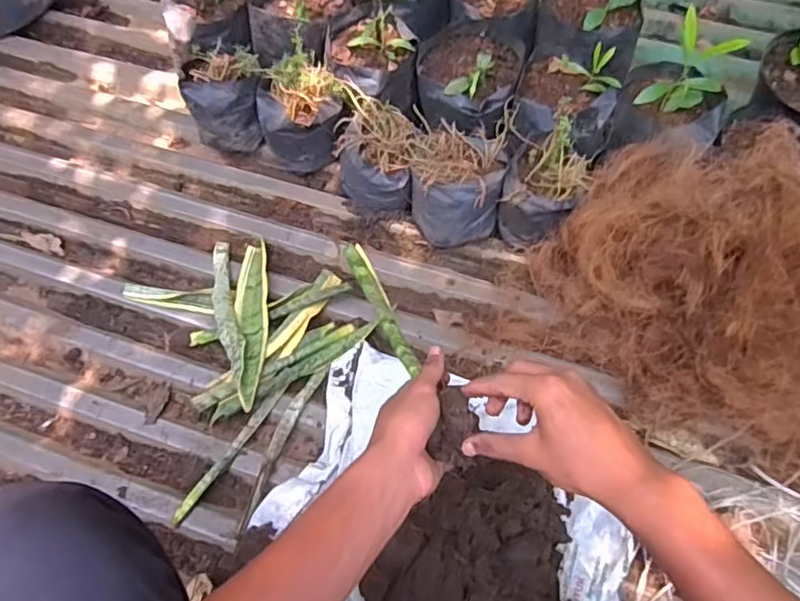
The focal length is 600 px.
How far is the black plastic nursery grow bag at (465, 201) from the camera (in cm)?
88.8
